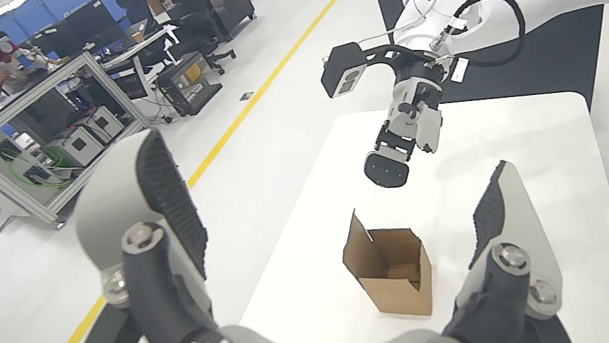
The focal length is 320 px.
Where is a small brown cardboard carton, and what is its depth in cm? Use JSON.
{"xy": [389, 261], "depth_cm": 55.0}
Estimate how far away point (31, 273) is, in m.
2.171
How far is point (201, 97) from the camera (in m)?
3.180
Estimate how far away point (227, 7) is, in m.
4.410
